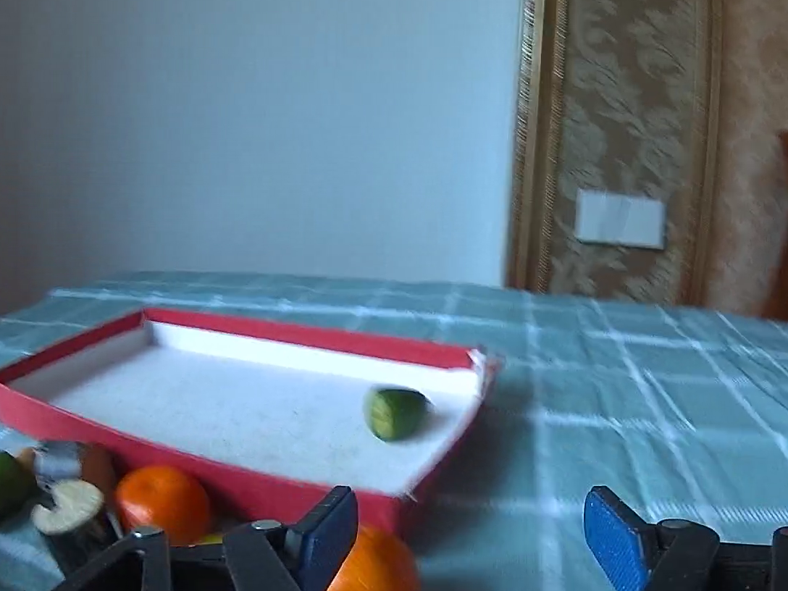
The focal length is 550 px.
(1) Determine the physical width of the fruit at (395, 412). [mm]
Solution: About 36 millimetres.
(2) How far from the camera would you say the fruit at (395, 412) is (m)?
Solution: About 0.309 metres.
